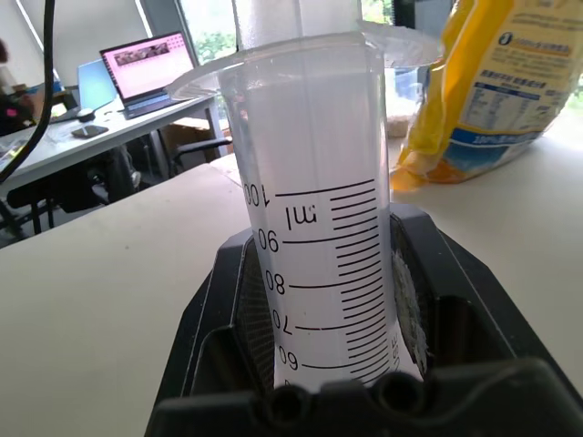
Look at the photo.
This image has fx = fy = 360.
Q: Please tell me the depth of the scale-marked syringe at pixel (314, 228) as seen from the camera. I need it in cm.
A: The scale-marked syringe at pixel (314, 228) sits about 7.5cm away.
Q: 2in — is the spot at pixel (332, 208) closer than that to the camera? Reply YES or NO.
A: NO
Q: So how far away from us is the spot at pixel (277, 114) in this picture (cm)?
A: The depth is 7.1cm.
